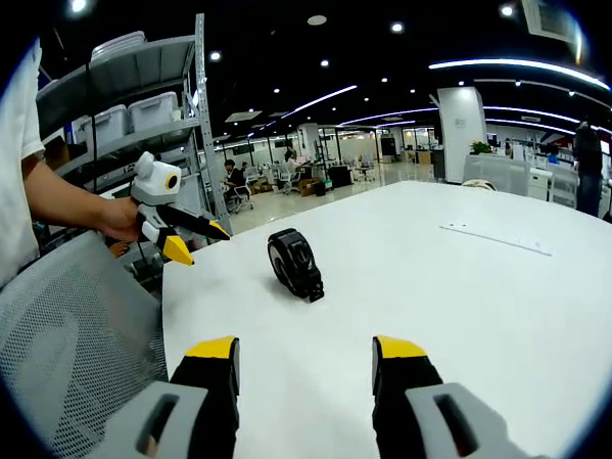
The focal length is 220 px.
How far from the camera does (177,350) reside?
21.2 cm

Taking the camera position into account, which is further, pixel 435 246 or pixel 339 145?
pixel 339 145

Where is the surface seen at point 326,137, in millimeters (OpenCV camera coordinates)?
(537, -2441, 5358)

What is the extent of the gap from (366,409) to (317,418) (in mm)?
41

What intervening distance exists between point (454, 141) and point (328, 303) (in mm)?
5434

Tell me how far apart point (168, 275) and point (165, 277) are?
0.010m

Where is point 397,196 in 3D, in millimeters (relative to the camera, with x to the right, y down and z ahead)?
(352, -128, 772)

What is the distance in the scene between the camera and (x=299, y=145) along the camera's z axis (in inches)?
212.61

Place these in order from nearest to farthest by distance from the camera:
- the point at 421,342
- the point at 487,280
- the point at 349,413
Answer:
1. the point at 349,413
2. the point at 421,342
3. the point at 487,280

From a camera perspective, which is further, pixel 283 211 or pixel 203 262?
pixel 283 211

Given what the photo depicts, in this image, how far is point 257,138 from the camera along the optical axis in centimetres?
539.1

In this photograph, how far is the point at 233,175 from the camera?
4.443 m

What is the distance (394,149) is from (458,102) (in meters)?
2.219

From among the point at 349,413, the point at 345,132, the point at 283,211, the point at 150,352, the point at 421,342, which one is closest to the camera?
the point at 349,413

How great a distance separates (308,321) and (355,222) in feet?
1.208

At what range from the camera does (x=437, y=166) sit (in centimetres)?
461.4

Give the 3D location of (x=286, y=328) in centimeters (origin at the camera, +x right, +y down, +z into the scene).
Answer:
(-2.4, 12.0, 24.1)

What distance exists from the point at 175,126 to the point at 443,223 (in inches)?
43.93

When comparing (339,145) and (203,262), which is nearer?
(203,262)

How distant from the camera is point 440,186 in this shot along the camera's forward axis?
2.843 feet

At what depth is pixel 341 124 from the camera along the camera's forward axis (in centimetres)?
522.9

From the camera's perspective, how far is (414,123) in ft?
16.021

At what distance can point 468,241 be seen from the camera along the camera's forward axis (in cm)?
34.9
